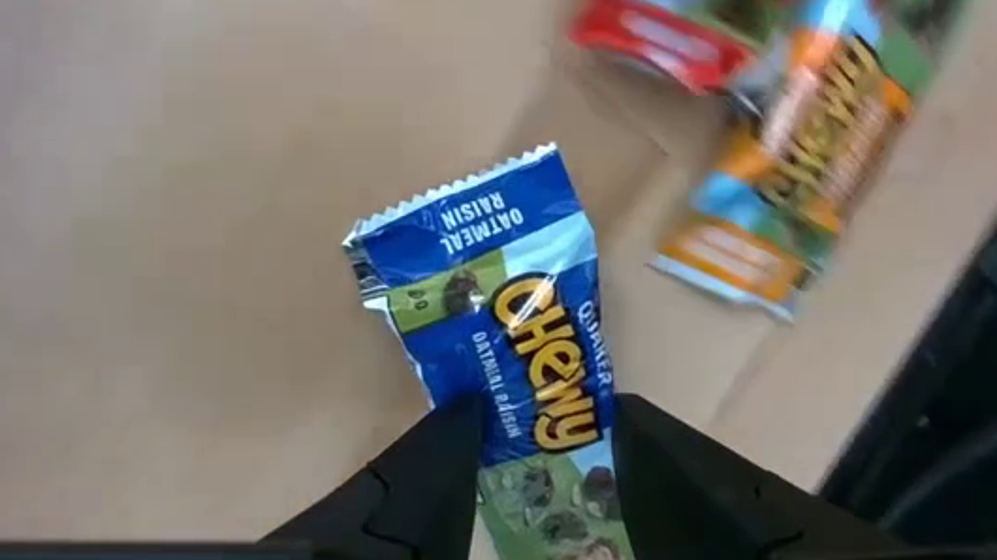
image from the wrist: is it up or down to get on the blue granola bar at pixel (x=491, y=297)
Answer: up
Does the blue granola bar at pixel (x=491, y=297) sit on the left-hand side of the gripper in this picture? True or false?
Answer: true
